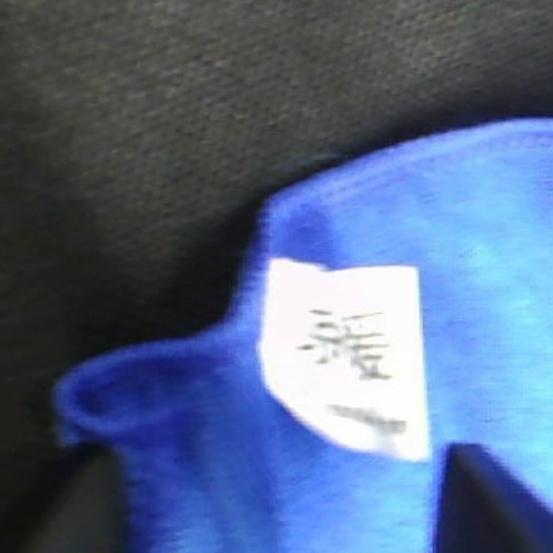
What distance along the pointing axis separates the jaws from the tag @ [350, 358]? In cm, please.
around 1.2 cm
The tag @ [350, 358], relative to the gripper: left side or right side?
right
